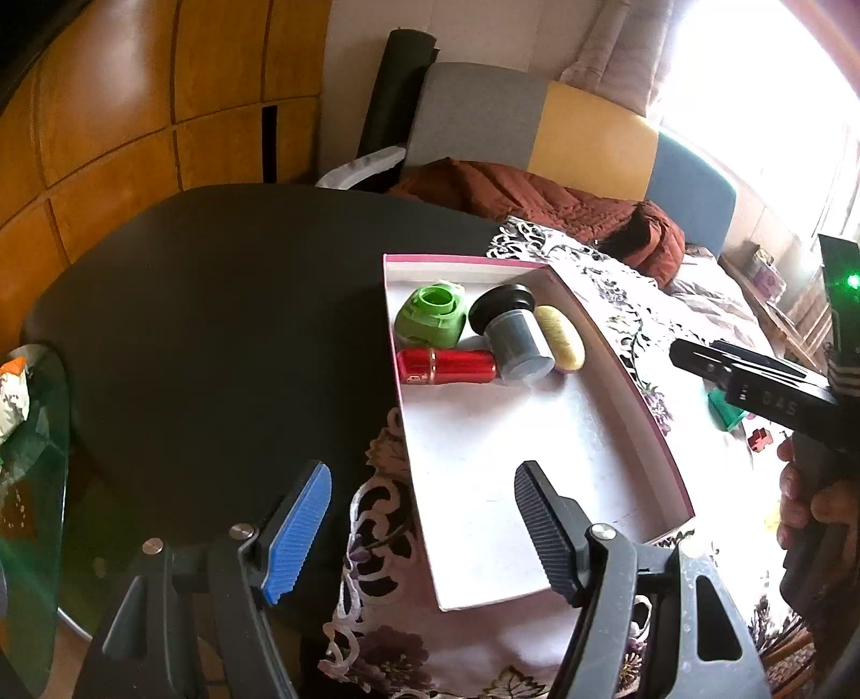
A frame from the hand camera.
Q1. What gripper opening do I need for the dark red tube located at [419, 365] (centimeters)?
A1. 2.3 centimeters

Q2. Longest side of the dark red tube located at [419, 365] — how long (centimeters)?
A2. 7.0 centimeters

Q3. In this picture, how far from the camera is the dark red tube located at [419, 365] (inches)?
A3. 8.8 inches

